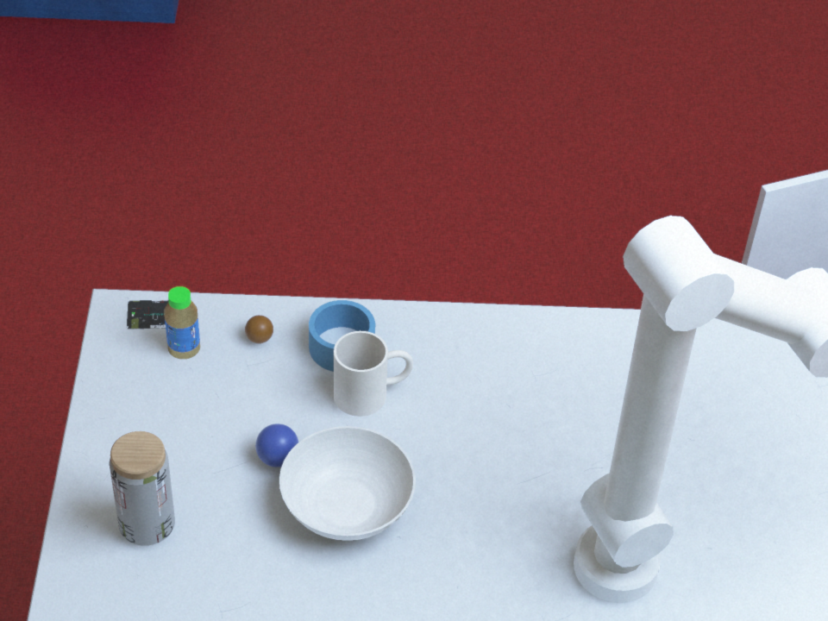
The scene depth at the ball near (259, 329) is 231 cm.
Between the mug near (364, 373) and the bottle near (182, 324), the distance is 26 cm.
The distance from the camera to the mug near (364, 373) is 219 cm.
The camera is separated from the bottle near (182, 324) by 226 cm.
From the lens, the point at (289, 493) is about 213 cm away.
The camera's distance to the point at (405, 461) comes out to 215 cm.
